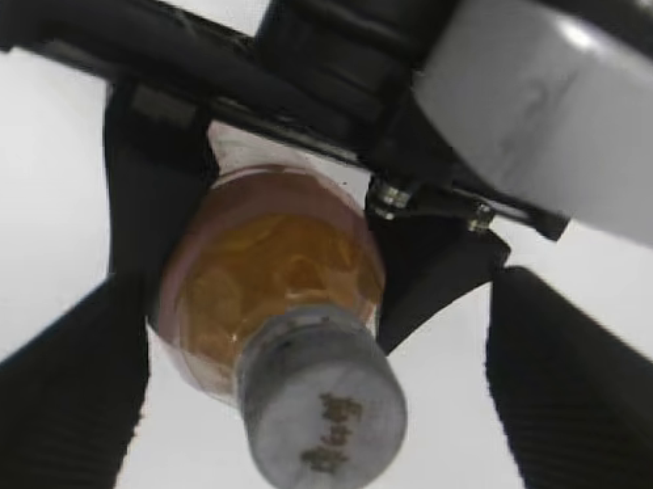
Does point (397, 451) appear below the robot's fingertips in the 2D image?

yes

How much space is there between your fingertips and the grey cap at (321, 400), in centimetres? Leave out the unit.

1.6

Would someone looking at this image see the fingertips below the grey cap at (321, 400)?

no

